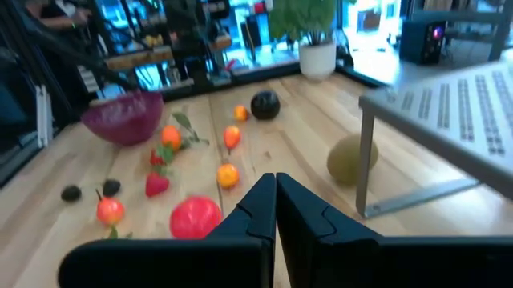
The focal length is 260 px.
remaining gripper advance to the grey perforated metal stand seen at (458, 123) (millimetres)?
Close to 56 mm.
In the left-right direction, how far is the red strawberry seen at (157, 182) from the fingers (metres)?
It comes to 0.143 m to the left.
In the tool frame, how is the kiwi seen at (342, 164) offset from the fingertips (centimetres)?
Go 9.2 cm to the right, 7.7 cm down and 18.4 cm forward.
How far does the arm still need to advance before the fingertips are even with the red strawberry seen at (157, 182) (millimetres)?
217 mm more.
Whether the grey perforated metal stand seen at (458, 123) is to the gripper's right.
Yes.
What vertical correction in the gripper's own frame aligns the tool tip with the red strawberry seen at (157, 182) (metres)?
Move 0.121 m down.
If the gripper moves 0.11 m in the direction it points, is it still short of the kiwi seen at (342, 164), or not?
Yes.
